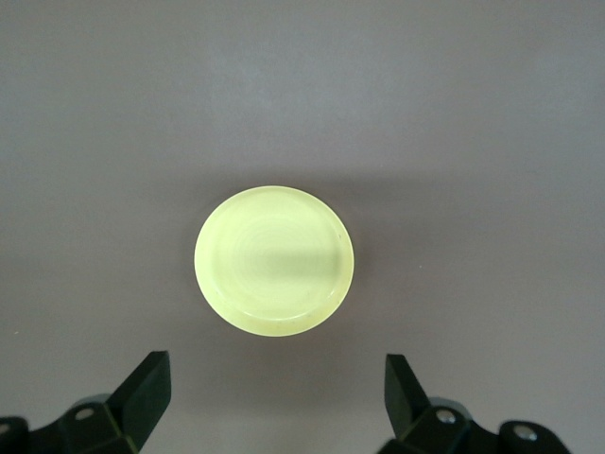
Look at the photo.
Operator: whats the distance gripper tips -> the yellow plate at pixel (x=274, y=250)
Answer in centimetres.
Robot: 27.8 centimetres
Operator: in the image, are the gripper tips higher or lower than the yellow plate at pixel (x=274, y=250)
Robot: lower
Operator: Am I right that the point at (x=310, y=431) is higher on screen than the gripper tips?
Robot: no
